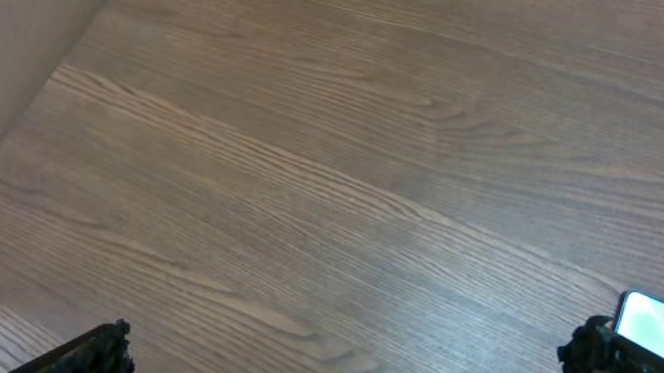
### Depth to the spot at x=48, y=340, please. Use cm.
The estimated depth of the spot at x=48, y=340 from the camera is 44.7 centimetres.

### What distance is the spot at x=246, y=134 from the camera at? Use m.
The spot at x=246, y=134 lies at roughly 0.506 metres from the camera.

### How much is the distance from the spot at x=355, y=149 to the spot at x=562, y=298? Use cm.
The real-world distance between the spot at x=355, y=149 and the spot at x=562, y=298 is approximately 25.6 centimetres.

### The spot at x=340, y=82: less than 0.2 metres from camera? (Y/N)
N

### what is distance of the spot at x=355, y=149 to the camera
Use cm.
The estimated depth of the spot at x=355, y=149 from the camera is 48.4 centimetres.

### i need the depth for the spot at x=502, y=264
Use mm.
Looking through the camera, the spot at x=502, y=264 is about 421 millimetres away.

